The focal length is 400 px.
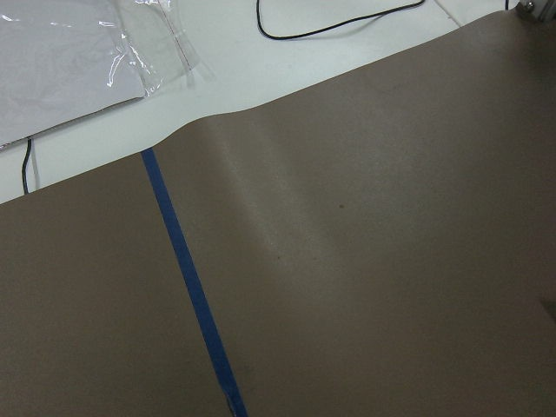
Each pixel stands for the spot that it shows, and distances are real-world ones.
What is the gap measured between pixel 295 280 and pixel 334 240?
0.040m

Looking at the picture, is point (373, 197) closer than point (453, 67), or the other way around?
point (373, 197)

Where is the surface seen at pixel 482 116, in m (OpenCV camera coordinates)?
(0.166, -0.077, 0.329)

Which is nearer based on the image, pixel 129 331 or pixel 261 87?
pixel 129 331

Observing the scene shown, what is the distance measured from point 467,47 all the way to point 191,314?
0.328 metres

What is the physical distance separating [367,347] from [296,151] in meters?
0.156

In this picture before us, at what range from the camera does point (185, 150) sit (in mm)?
330

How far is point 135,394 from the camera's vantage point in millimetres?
252

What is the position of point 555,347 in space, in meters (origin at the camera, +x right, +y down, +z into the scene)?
(0.172, 0.085, 0.249)

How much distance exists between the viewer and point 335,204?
30.2 centimetres

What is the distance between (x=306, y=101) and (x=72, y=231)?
0.702 ft

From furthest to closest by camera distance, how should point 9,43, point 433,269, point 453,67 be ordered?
point 9,43
point 453,67
point 433,269

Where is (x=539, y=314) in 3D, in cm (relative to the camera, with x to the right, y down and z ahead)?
(16.8, 6.7, 25.8)

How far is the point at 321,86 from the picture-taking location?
35.2cm

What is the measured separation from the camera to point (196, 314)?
272 millimetres

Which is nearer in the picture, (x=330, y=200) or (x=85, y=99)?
(x=330, y=200)

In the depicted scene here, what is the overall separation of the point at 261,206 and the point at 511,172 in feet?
0.626

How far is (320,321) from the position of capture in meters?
0.265

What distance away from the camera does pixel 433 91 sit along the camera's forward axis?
343 millimetres

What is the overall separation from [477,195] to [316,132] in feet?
0.431

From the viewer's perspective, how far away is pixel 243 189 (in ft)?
1.023

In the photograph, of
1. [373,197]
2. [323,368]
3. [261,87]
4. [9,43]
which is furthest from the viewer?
[9,43]

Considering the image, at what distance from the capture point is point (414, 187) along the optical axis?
0.304 meters
